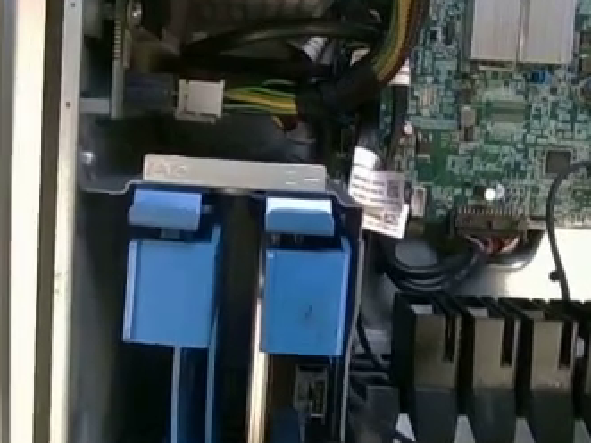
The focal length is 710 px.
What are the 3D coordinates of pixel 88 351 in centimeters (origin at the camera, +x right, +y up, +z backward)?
(-5.2, -3.2, -17.7)

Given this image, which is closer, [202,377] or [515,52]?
[202,377]

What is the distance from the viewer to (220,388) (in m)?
0.220

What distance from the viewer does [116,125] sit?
0.612ft

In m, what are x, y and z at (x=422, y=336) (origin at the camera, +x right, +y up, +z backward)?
(0.043, -0.039, -0.244)

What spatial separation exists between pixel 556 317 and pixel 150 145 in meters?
0.151

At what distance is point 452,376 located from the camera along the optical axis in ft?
0.805

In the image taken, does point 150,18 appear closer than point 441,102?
Yes

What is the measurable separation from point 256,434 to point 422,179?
156 mm

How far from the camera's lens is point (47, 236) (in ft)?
0.512

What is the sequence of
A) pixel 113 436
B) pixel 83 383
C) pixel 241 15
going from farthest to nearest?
pixel 241 15 > pixel 113 436 > pixel 83 383

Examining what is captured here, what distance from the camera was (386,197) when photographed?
0.247 metres

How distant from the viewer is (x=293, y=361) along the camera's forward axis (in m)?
0.183

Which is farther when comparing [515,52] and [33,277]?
[33,277]

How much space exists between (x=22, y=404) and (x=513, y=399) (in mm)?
229

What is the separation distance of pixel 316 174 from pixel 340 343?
0.139ft

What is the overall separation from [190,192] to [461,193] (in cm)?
17.1

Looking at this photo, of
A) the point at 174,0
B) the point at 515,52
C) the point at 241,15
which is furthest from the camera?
the point at 515,52

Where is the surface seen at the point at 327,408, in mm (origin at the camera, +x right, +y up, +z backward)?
(8, -48, -186)

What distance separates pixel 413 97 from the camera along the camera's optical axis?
302 millimetres

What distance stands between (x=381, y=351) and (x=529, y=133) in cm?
11.4

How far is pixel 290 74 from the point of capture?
0.260 meters

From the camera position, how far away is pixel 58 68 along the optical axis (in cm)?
14.9
